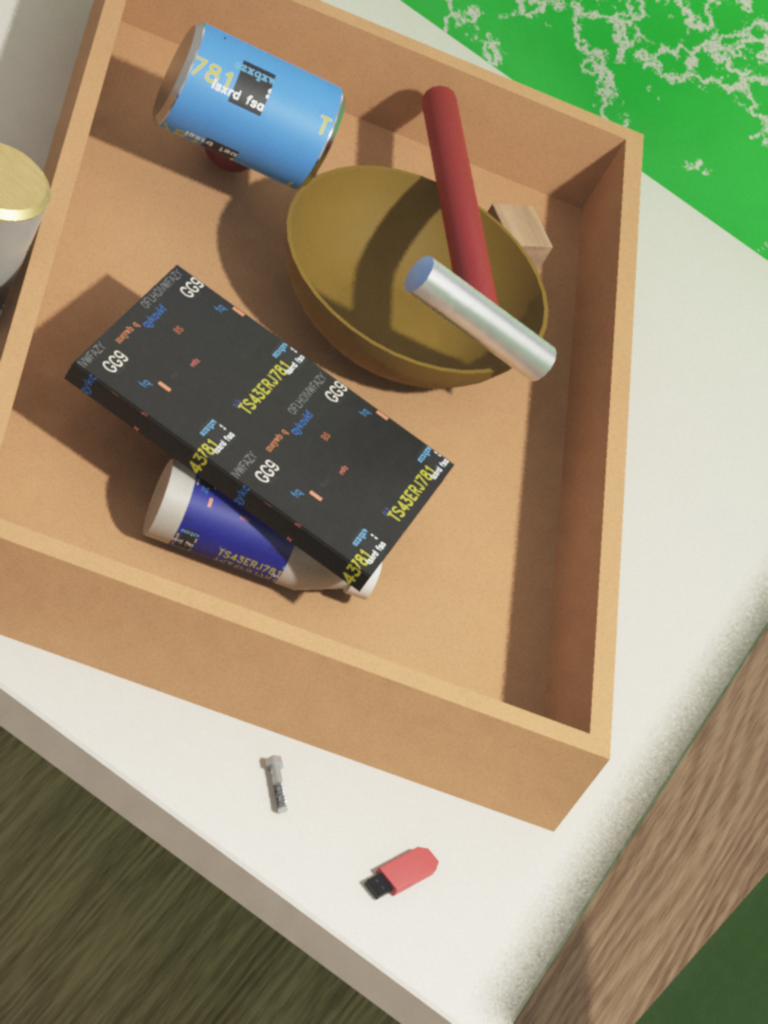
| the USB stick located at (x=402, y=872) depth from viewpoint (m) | 1.65 |
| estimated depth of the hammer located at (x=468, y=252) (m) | 1.89 |
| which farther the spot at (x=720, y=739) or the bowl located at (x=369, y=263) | spot at (x=720, y=739) |
